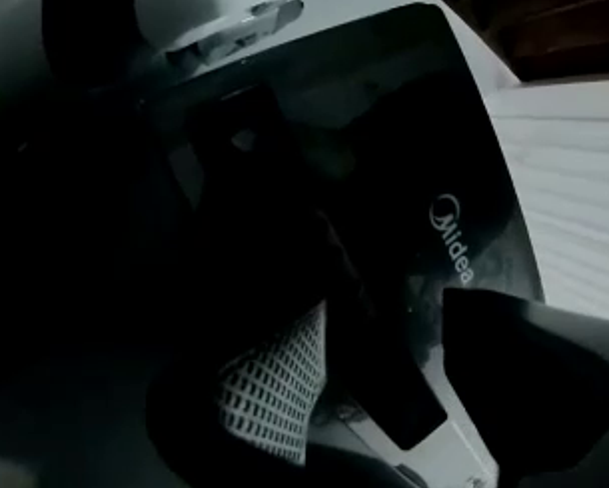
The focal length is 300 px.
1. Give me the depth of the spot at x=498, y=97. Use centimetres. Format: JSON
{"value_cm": 176.5}
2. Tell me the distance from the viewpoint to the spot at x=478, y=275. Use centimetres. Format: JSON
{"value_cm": 13.4}
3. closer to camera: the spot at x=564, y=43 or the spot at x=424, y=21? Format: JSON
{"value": "spot at x=424, y=21"}
